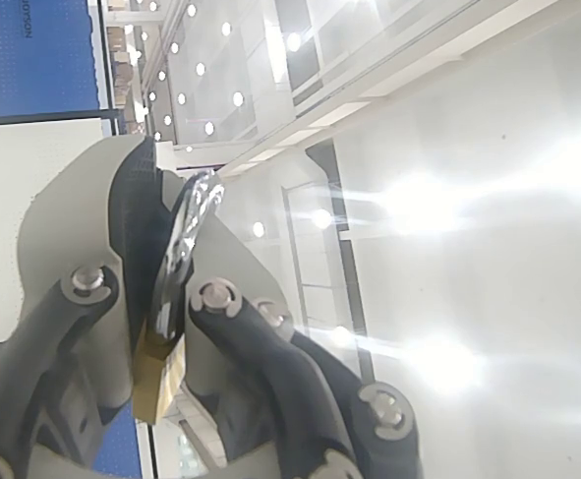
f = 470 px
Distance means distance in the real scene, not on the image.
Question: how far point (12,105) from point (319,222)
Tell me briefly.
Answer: 4.86m

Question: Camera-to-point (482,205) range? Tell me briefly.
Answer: Maybe 5.70m.

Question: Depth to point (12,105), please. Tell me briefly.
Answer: Maybe 2.69m.

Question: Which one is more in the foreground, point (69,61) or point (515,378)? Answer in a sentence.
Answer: Point (69,61) is in front.

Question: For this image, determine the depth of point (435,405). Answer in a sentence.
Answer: The depth is 6.25m.

